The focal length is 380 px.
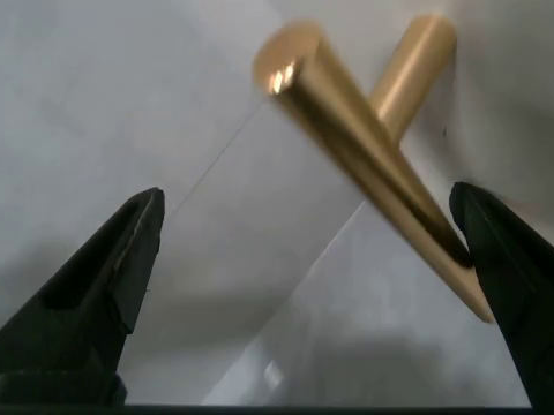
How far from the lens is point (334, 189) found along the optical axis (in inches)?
30.51

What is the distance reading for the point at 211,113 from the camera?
1.879ft

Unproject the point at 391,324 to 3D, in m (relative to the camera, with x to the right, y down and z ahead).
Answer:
(0.221, 0.227, 0.729)

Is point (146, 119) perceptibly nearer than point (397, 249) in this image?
Yes

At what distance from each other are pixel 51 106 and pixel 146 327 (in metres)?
0.440

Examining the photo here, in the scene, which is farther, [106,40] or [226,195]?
[226,195]

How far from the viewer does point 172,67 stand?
0.514 metres

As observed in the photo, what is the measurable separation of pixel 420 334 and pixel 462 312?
0.277ft

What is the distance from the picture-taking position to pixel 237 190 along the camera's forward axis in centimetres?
66.4

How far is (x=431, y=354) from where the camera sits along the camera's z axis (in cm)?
66.5

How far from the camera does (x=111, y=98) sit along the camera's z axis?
19.58 inches

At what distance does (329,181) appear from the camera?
757 millimetres

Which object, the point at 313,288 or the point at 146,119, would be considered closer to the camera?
the point at 146,119

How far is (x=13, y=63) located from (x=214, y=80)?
0.242 m

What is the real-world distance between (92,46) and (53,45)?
42 mm

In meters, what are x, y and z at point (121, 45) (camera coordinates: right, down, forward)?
(-0.194, -0.203, 0.474)

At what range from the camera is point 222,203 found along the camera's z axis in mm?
662

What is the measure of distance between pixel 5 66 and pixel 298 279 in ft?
2.150

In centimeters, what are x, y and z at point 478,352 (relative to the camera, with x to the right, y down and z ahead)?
(33.4, 24.1, 62.3)

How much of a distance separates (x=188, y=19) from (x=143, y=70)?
90 millimetres

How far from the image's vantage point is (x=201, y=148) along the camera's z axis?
0.593 meters
